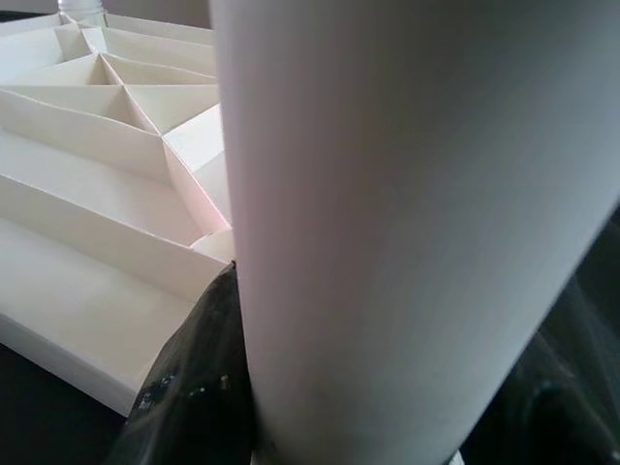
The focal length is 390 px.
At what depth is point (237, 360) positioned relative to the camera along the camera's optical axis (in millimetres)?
61

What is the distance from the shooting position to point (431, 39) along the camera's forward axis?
39 mm

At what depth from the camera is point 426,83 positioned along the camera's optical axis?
0.135 feet

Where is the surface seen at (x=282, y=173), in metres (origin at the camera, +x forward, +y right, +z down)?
(0.053, -0.004, -0.007)

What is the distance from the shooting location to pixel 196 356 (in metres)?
0.060

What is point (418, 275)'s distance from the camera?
5.3 centimetres

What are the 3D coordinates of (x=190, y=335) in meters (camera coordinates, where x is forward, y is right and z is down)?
(0.063, -0.019, 0.018)

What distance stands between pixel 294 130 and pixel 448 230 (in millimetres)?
23

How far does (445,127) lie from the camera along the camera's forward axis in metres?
0.043

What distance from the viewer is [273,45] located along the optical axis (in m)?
0.046

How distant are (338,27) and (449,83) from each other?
0.043 ft

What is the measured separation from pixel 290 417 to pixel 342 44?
0.051 meters

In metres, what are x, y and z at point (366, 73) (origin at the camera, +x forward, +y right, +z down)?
(0.042, 0.006, -0.017)

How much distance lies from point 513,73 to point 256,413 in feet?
0.196

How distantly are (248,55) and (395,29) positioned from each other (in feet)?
0.062

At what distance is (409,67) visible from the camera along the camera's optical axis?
0.041 meters

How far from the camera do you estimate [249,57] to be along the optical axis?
4.9 centimetres
